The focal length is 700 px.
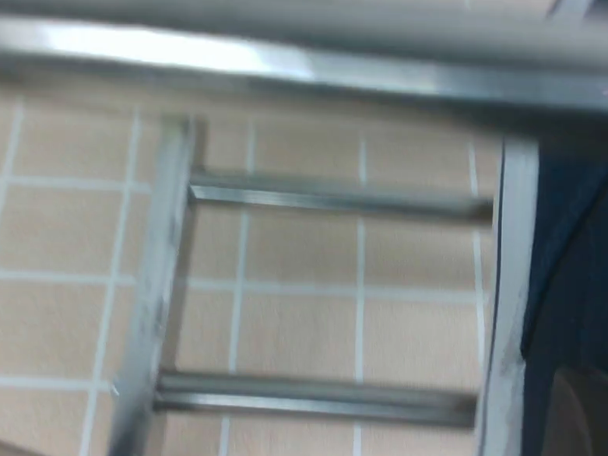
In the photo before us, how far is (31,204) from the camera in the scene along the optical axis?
0.293 m

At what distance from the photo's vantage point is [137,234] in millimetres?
288

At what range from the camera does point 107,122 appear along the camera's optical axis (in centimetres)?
30.9

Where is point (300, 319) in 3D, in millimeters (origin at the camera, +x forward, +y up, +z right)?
(275, -36, -2)

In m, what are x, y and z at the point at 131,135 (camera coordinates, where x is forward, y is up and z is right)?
(0.306, 0.039, -0.074)

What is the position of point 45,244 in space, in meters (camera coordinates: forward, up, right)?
(0.285, -0.007, -0.102)

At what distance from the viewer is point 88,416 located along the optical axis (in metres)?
0.257

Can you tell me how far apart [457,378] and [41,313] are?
0.525 feet

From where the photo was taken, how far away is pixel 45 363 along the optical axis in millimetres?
265

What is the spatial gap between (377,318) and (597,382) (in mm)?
174

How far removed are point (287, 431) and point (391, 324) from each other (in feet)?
0.189

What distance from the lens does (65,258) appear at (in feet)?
0.928

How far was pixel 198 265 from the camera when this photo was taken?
0.284 meters

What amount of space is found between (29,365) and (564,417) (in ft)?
0.699

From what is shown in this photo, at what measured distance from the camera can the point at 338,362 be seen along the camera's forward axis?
26.7 centimetres

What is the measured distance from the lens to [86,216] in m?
0.290
